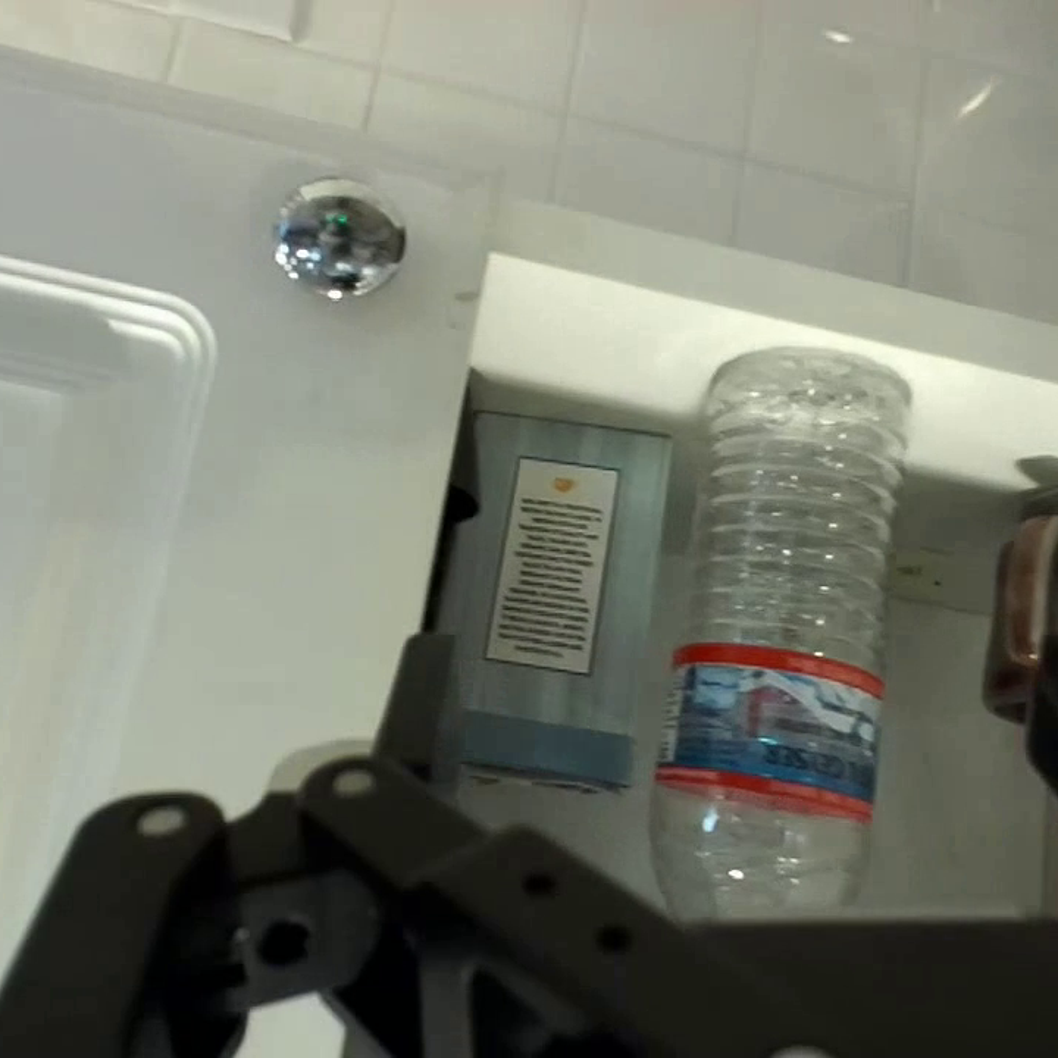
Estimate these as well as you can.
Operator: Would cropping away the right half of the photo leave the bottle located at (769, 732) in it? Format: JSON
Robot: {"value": "no"}
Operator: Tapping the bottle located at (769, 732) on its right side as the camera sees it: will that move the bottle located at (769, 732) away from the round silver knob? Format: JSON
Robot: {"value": "no"}
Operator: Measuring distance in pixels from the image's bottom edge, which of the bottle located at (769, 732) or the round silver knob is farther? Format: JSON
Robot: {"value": "the round silver knob"}
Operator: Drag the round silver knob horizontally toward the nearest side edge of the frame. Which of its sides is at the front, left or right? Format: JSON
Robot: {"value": "left"}
